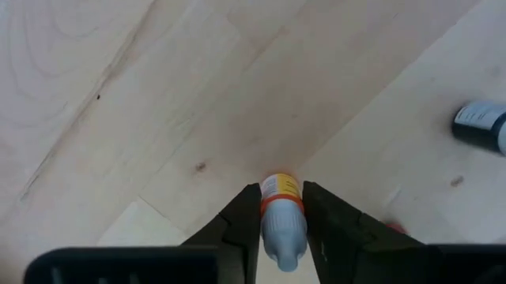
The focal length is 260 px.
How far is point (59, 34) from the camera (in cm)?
11.6
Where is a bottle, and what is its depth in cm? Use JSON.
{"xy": [478, 128], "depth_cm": 10.5}
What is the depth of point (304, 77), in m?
0.11
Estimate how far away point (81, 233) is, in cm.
15.0
